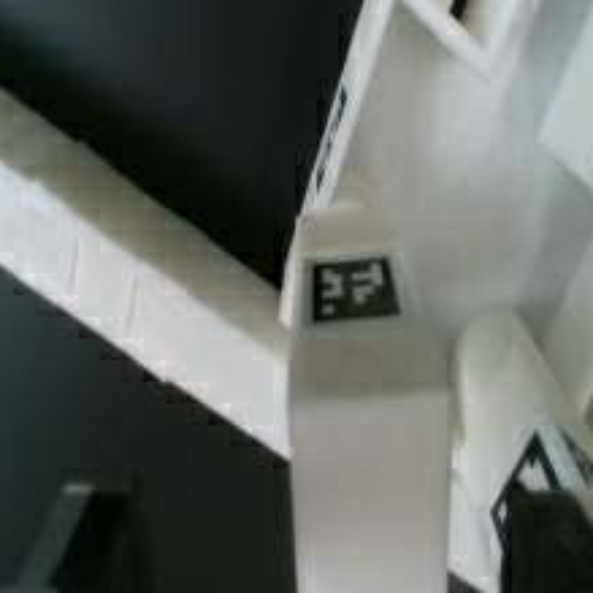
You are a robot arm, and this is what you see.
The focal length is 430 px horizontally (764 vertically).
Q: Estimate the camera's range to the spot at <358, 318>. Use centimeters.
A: Depth: 9.7 cm.
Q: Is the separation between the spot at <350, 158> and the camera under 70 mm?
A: No
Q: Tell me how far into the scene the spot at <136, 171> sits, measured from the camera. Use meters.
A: Roughly 0.163 m.
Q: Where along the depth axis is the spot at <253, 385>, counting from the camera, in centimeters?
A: About 14.8 cm from the camera.
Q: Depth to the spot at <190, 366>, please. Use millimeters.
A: 147 mm, roughly.
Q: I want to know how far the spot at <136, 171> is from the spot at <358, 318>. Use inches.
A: It's about 4.1 in.
